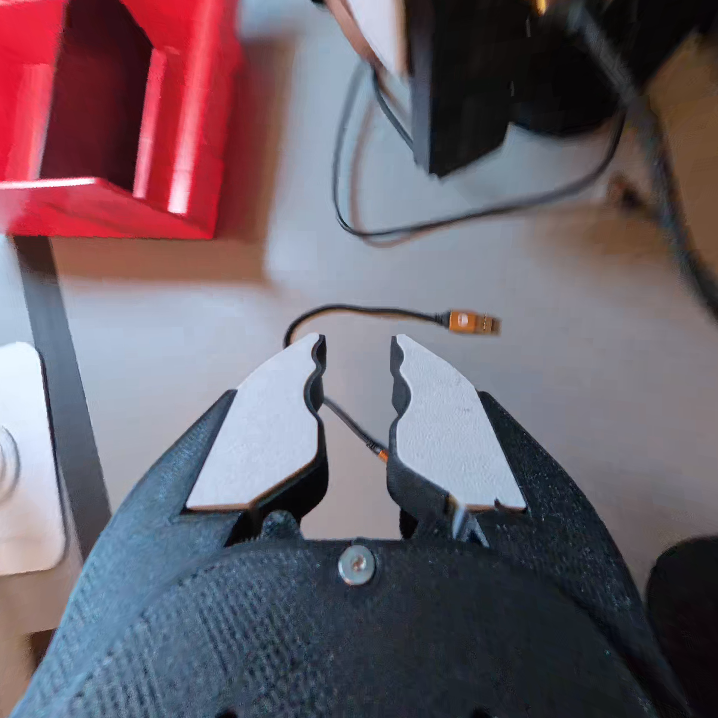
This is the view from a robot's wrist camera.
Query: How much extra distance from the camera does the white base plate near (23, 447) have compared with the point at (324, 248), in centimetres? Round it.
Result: 5 cm
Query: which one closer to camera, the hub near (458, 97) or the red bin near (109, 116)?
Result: the hub
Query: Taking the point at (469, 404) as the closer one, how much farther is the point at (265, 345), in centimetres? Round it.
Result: 17 cm
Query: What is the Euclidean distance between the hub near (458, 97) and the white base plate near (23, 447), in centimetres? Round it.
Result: 47 cm
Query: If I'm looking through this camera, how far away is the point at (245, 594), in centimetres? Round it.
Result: 5 cm
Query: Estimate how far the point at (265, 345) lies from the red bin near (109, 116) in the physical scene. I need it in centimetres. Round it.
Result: 24 cm
